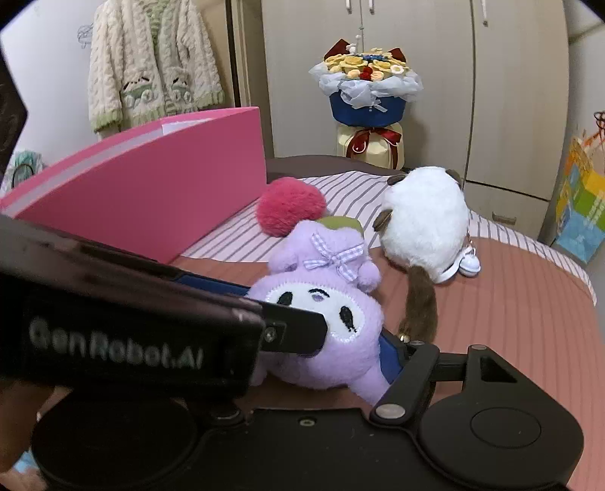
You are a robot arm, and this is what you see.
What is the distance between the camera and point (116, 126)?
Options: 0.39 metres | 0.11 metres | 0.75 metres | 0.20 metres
0.75 metres

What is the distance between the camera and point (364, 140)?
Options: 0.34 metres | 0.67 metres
0.67 metres

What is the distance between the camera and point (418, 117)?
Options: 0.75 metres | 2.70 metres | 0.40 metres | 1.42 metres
0.75 metres

